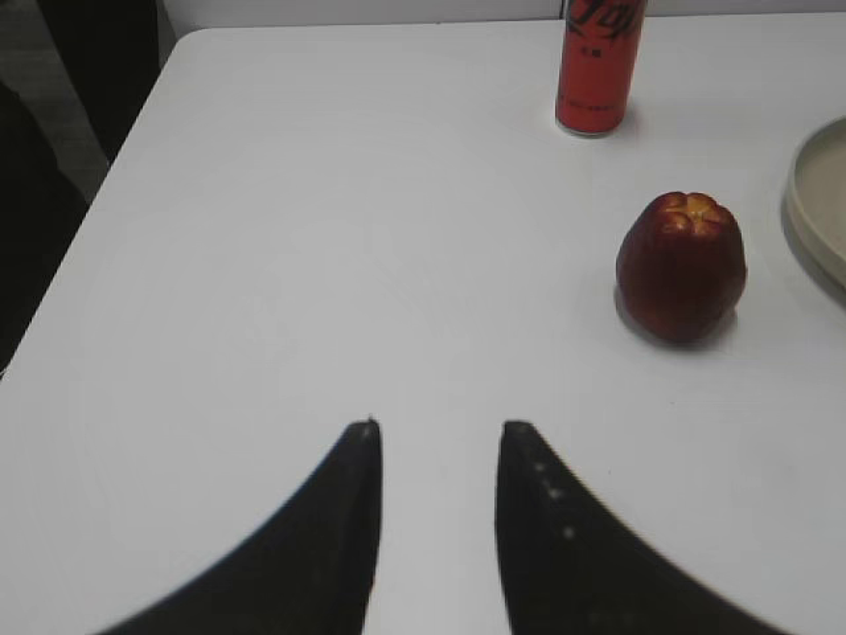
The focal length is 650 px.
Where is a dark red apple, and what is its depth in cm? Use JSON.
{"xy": [681, 267], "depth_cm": 34.0}
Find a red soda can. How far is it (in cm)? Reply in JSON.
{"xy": [600, 68], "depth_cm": 46.6}
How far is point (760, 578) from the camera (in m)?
0.305
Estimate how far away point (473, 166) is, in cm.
48.9
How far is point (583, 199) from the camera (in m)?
0.463
